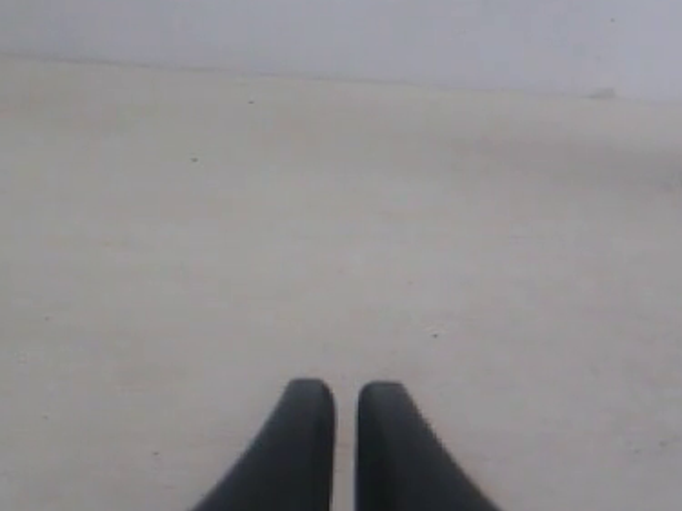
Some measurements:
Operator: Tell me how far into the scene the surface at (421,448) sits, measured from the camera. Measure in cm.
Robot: 9.6
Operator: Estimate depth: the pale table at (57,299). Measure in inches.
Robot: 17.0
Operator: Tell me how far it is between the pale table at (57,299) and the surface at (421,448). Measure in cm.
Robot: 36.5
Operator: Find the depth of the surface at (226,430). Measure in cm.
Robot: 37.3
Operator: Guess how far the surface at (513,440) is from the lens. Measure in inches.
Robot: 15.2
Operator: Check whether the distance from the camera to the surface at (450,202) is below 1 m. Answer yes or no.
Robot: Yes.
